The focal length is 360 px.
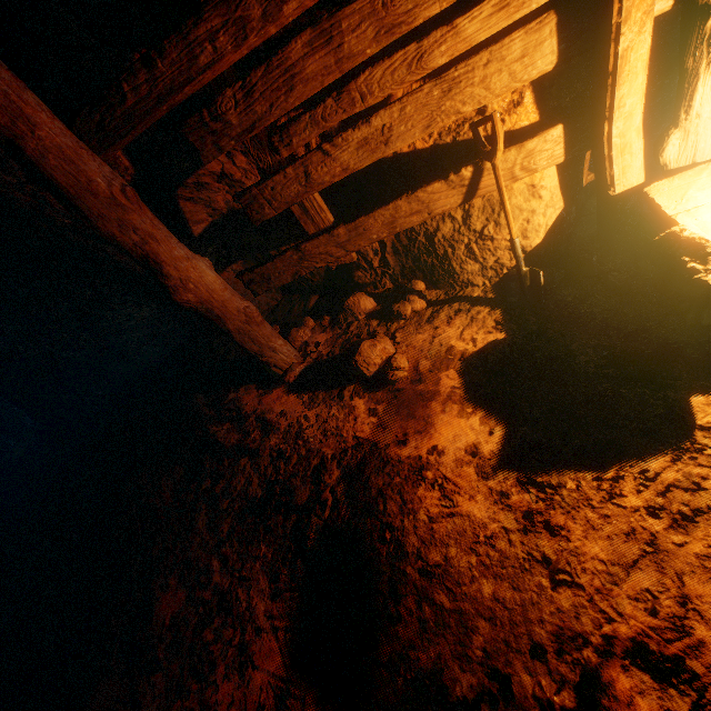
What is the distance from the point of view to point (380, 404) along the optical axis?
115 inches

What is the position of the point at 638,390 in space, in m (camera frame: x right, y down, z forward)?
(1.55, 0.19, 1.95)

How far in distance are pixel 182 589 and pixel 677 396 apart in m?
3.53

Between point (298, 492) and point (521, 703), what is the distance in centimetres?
179

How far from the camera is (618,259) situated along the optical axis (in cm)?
251

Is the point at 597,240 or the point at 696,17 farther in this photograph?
the point at 597,240

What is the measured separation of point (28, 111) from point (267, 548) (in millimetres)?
3062

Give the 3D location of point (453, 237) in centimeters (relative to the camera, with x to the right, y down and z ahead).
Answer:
(78, -94, 282)

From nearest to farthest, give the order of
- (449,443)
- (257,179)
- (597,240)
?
(449,443) → (597,240) → (257,179)

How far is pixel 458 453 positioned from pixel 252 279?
6.91 feet

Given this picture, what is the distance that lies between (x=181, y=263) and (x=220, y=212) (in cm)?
100

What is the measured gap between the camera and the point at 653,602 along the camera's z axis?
1.54 m

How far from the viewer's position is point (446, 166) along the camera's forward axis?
100 inches

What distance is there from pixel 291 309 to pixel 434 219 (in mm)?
2040

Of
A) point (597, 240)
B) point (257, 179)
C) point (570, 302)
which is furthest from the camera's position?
point (257, 179)

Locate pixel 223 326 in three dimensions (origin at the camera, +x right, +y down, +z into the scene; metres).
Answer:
(-1.13, -0.25, 3.06)

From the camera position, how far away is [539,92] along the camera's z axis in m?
2.07

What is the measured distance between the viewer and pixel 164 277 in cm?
263

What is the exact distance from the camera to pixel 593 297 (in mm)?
2451

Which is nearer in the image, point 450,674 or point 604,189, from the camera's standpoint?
point 450,674

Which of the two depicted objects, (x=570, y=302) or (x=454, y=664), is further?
(x=570, y=302)

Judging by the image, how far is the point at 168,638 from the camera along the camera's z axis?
2521 mm

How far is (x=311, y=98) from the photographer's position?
2498 mm
